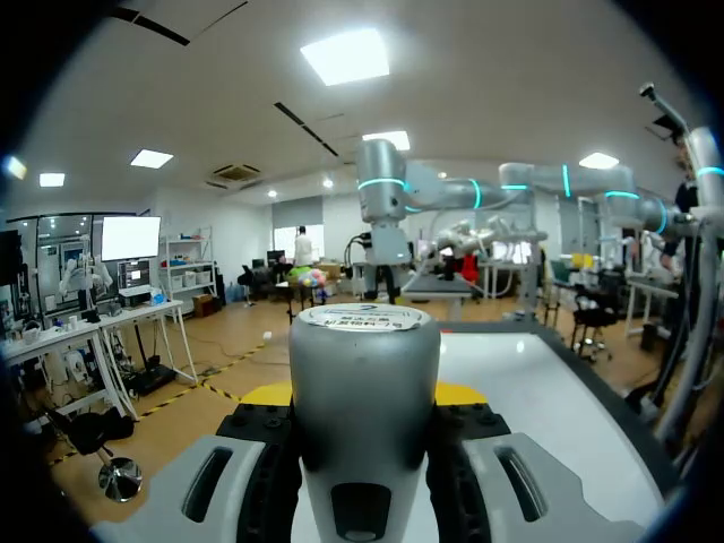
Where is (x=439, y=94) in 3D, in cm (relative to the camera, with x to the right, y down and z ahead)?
(72.8, -188.4, 181.5)

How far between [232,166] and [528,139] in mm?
4590

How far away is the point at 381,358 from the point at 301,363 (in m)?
0.03

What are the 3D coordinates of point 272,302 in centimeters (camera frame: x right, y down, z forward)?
(-206.2, 49.2, 487.7)

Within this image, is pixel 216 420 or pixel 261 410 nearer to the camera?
pixel 261 410

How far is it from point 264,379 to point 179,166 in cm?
338.5

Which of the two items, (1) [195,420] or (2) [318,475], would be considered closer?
(2) [318,475]

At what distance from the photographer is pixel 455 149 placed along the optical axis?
319.3 centimetres

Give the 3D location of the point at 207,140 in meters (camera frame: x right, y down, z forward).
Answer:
(-2.025, -1.760, 2.146)

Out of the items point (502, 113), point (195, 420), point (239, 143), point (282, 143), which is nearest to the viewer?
point (195, 420)

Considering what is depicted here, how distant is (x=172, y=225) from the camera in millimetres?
3382

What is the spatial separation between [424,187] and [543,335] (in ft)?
2.04

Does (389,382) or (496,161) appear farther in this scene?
(496,161)

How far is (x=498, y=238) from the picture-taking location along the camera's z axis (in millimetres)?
1503

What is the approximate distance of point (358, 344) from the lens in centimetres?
6.5

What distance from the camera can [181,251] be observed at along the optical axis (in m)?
3.68

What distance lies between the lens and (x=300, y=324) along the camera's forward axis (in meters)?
0.07

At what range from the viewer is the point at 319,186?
4675 mm

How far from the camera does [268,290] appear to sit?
496.9cm

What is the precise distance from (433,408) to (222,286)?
538.9 centimetres

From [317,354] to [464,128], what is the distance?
133.16 inches

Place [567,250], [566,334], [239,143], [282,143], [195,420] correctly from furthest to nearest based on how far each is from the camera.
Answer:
[567,250] > [282,143] > [239,143] > [566,334] > [195,420]

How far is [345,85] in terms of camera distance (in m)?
1.69
